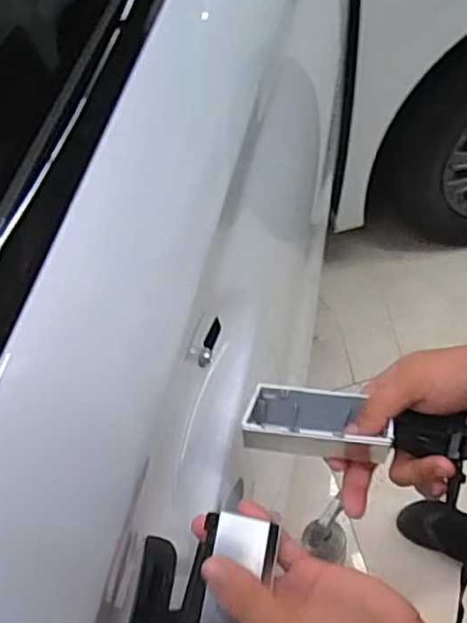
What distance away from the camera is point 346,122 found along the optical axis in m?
1.300

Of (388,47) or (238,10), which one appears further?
(388,47)

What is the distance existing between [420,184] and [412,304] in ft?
1.176

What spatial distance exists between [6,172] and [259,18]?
3.353 feet

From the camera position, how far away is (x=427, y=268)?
1674 mm

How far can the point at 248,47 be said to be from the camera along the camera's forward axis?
112.4 centimetres

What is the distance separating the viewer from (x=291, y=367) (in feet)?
5.205

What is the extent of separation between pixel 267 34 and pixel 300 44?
0.065 meters

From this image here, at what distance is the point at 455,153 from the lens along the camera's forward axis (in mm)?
1365

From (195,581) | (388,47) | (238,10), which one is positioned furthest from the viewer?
(388,47)

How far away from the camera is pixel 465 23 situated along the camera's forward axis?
1.039 metres

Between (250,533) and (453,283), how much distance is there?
4.731 ft

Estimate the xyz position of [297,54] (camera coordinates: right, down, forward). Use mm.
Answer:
(118, -448, 1158)

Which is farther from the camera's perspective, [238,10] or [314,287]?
[314,287]

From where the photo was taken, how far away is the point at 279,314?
1578 millimetres

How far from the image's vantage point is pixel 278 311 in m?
1.578

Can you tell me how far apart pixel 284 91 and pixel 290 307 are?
0.536m

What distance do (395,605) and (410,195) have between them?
1.227 metres

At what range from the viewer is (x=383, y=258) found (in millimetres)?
1663

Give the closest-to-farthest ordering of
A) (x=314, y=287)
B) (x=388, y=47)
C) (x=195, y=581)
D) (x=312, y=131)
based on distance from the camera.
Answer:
(x=195, y=581) < (x=388, y=47) < (x=312, y=131) < (x=314, y=287)

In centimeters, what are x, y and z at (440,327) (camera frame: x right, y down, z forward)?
(56.1, 4.8, 165.9)

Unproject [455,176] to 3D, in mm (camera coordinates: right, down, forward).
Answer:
(511, -303, 1431)

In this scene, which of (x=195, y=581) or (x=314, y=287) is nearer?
(x=195, y=581)
